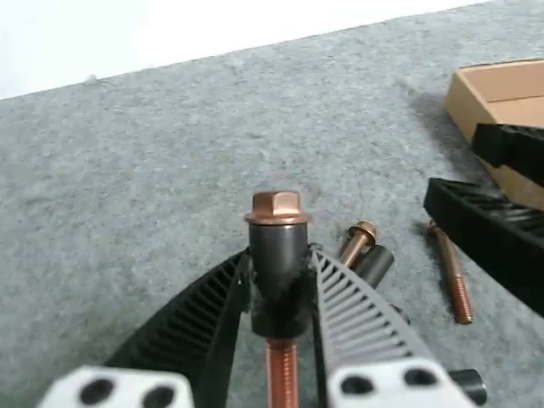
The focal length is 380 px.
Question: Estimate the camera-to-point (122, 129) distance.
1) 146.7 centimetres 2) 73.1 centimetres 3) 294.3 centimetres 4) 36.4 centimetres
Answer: 4

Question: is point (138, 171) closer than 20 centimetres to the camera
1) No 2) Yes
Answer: 1

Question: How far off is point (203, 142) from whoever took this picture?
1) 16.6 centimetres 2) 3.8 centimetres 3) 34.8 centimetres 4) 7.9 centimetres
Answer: 3

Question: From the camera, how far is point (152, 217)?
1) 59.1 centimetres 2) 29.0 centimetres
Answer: 2

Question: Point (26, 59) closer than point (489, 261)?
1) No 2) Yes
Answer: 1

